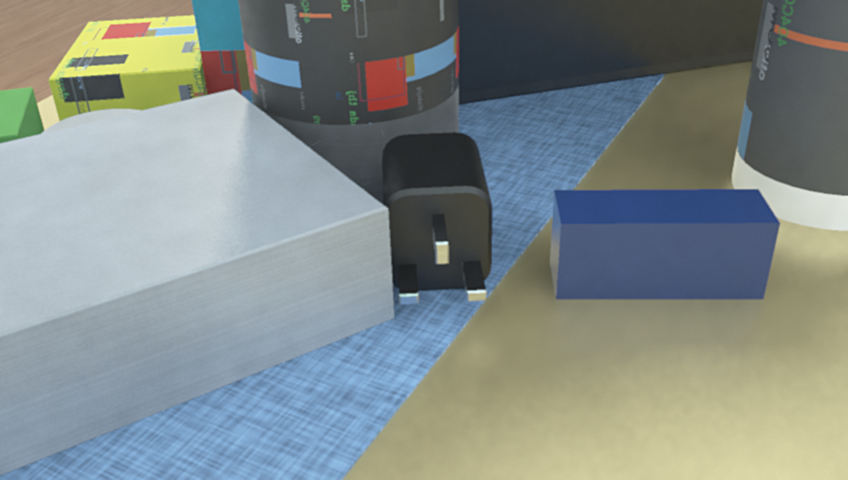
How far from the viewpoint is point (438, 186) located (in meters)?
0.277

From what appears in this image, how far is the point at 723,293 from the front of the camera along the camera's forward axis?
11.36 inches

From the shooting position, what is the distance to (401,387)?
254mm

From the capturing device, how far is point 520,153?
0.391 m

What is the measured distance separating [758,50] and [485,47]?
0.442 ft

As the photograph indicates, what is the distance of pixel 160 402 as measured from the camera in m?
0.245

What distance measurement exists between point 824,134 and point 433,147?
0.473 feet

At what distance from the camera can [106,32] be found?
46.8 centimetres

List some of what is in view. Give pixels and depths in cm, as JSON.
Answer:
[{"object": "box", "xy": [129, 66], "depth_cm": 41.9}, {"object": "block", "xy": [662, 244], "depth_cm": 27.9}]

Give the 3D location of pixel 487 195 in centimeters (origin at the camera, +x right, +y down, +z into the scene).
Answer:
(2.1, -1.5, 27.9)

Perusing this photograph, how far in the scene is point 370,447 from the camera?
235mm

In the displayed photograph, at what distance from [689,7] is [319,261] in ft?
0.915

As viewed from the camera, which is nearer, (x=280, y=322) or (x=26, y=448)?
(x=26, y=448)

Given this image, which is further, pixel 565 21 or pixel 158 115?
pixel 565 21

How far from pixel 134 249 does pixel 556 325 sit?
0.442 feet

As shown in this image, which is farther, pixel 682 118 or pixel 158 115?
pixel 682 118

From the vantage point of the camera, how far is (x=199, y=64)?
0.420 m

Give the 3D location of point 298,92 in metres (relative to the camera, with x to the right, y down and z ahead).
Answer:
(-0.048, -0.056, 0.321)
